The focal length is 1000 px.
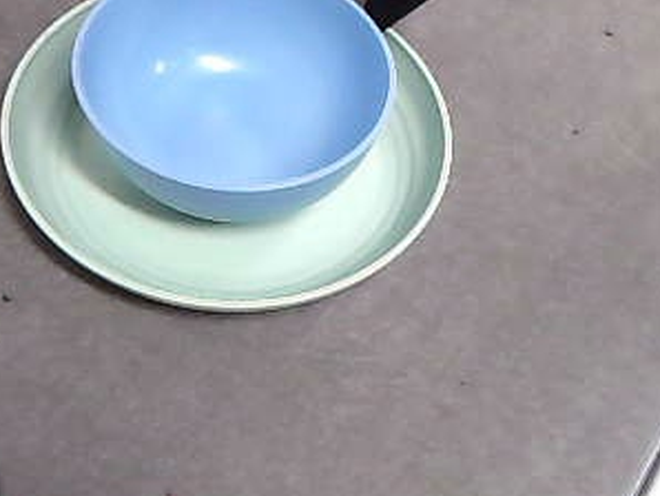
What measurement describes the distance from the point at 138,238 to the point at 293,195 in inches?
2.98

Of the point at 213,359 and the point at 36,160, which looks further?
the point at 36,160

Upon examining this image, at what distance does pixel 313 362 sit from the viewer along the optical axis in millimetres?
422

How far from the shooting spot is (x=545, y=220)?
0.480 m

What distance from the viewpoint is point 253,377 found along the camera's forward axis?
1.362 feet

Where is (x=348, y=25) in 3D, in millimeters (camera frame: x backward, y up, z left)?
(-474, 105, -9)

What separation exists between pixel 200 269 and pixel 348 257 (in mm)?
65

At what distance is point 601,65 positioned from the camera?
545 millimetres

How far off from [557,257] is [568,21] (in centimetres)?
16.6

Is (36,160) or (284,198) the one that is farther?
(36,160)

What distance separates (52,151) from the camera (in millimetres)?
460

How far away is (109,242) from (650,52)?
317mm

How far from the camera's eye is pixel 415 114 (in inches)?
19.30

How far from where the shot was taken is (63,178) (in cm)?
45.2

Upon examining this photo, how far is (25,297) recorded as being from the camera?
1.396 ft

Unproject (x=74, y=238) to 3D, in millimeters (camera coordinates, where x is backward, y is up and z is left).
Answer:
(-430, 4, 108)

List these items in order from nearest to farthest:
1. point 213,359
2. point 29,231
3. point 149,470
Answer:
point 149,470 < point 213,359 < point 29,231

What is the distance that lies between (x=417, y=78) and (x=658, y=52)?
15.7 cm

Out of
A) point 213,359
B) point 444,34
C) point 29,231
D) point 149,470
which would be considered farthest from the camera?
point 444,34

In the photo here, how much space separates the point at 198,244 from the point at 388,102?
10.4cm

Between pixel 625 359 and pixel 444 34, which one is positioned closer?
pixel 625 359

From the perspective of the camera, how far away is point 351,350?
42.8 cm

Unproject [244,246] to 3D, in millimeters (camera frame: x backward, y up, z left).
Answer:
(-443, 0, 37)
